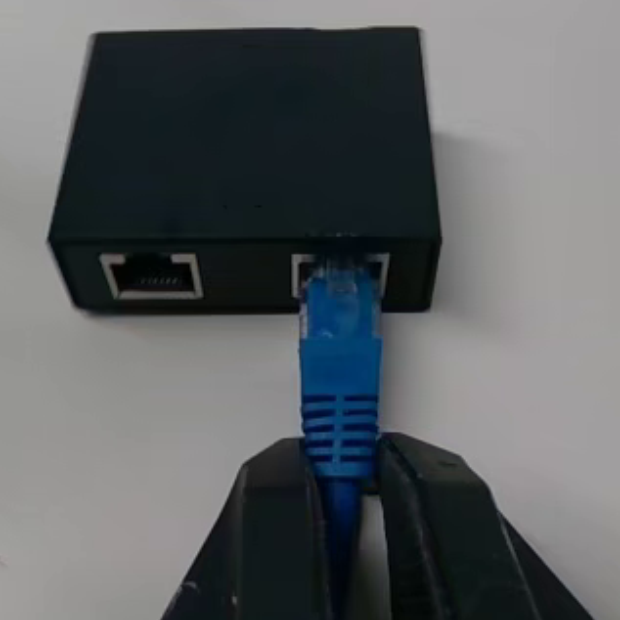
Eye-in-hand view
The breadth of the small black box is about 5 cm.
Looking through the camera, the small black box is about 12 cm away.
